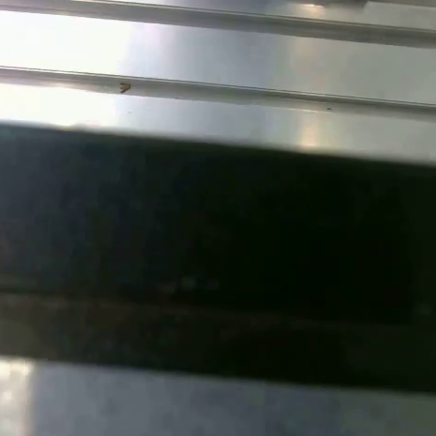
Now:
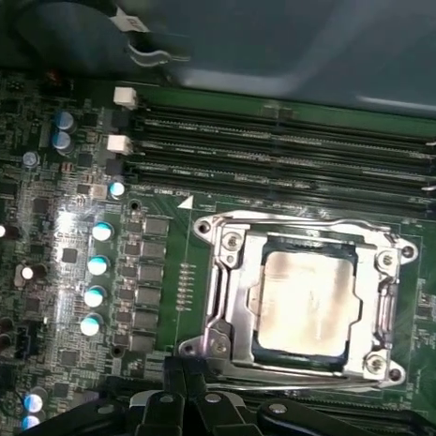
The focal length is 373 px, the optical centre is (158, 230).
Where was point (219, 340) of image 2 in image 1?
out of view
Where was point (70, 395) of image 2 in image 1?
out of view
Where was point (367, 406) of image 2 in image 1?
out of view
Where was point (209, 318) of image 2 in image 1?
out of view
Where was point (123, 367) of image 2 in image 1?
out of view
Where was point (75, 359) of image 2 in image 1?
out of view
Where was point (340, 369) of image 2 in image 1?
out of view
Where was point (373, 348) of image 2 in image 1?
out of view
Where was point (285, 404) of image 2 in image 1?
on the gripper
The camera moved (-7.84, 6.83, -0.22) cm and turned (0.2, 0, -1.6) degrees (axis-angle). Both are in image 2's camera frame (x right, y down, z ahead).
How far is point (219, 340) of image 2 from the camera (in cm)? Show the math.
In image 1: out of view, so can't triangulate
Depth ≈ 16.5 cm
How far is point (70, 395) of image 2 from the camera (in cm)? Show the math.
In image 1: out of view, so can't triangulate
Depth ≈ 16.9 cm
